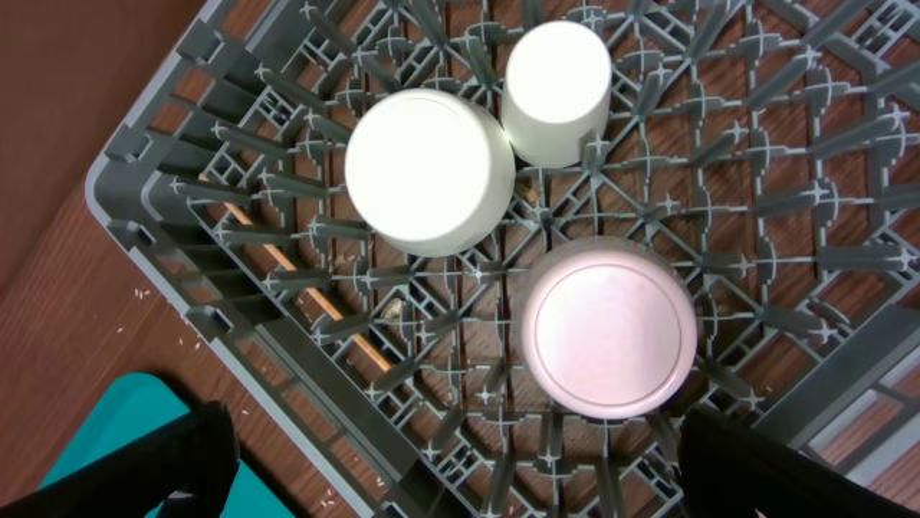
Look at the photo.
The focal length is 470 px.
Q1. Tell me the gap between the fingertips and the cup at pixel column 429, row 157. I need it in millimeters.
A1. 223 millimetres

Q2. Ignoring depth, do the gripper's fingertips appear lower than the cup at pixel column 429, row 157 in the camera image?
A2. yep

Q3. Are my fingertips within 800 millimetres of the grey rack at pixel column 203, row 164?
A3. yep

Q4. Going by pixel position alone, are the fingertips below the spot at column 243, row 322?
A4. yep

